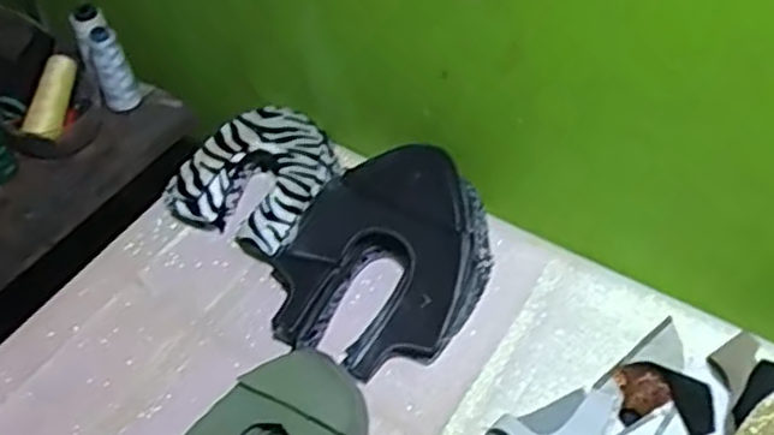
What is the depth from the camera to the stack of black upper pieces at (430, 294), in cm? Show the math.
Edge pixels: (368, 159), (368, 379)
Real span across the view ≈ 22.3 cm
Span in pixels = 379 − 159 = 220 px
Focal length ≈ 790 px
Distance from the camera = focal length × real span ÷ span in pixels = 790 × 22.3 ÷ 220 = 80.1 cm
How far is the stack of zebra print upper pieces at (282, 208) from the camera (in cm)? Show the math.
Edge pixels: (297, 111), (213, 229)
Real span across the view ≈ 16.4 cm
Span in pixels = √((297 − 213)² + (229 − 111)²) = 145 px
Distance from the camera = focal length × real span ÷ span in pixels = 790 × 16.4 ÷ 145 = 89.4 cm
